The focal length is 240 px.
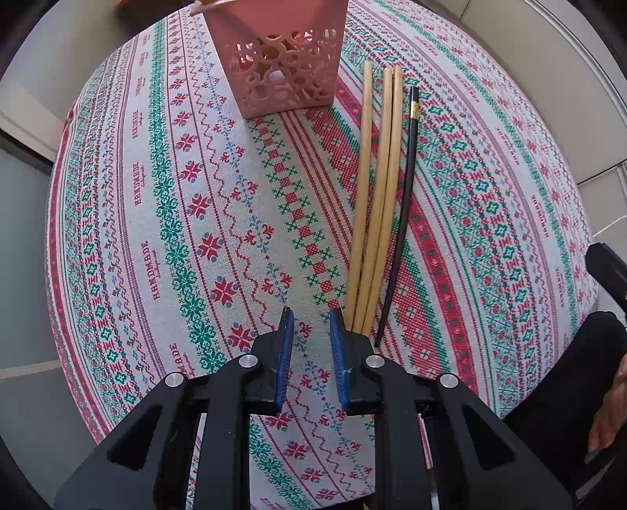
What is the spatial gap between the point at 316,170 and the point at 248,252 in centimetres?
6.6

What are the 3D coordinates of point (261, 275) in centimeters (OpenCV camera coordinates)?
(-3.0, 1.0, 13.8)

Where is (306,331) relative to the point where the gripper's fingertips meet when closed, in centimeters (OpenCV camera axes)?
(-0.4, 0.8, 0.3)

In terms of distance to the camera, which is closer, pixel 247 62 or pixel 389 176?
pixel 247 62

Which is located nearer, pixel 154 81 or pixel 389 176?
pixel 389 176

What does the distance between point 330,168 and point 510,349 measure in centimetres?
19.3

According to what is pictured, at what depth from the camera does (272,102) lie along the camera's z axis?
0.463 feet

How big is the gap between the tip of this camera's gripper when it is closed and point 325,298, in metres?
0.01

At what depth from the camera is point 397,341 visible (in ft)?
0.44

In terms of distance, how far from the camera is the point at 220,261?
138 mm

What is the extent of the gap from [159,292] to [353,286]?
0.12m

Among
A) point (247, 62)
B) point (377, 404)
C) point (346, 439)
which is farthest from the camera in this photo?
point (346, 439)

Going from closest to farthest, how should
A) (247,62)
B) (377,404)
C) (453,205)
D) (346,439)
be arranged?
(377,404)
(247,62)
(346,439)
(453,205)

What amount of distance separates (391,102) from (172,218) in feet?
0.59

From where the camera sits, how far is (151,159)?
0.15m

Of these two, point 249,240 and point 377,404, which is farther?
point 249,240

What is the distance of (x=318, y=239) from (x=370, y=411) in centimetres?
9.8

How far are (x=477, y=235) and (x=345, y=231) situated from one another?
97 millimetres

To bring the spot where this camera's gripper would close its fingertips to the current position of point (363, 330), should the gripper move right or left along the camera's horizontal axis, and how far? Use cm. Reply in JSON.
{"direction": "right", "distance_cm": 2.8}

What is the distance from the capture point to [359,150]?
149 mm

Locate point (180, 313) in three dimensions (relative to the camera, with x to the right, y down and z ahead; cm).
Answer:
(-8.5, 3.6, 13.4)

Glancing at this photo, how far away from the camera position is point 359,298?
0.13m

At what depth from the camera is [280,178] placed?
146 millimetres

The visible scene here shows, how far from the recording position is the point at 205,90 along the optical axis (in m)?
0.16

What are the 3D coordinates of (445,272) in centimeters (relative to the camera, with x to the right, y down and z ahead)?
(8.4, 1.0, 13.9)

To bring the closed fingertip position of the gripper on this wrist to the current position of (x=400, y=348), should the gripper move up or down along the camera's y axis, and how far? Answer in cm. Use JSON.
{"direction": "down", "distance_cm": 2.0}

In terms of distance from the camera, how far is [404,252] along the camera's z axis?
0.14 meters
